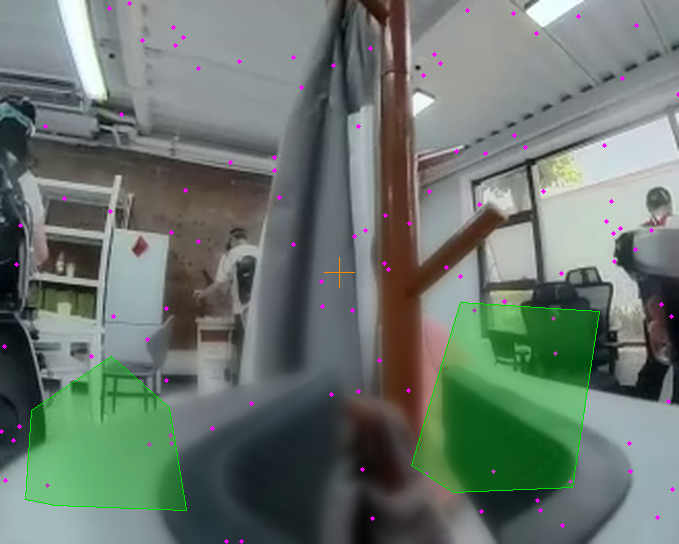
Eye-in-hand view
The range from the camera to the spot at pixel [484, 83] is 2.31 m.
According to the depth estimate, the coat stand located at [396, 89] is 0.25 m from the camera.
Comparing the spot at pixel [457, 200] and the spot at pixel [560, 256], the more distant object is the spot at pixel [457, 200].
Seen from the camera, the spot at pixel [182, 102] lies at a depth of 2.84 m.
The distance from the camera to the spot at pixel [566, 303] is 2.00 m.
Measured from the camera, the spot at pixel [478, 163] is 3.63 m away.
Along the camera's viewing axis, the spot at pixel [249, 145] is 3.84 m out.
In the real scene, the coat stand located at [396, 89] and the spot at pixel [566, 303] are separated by 2.47 m, point to point.
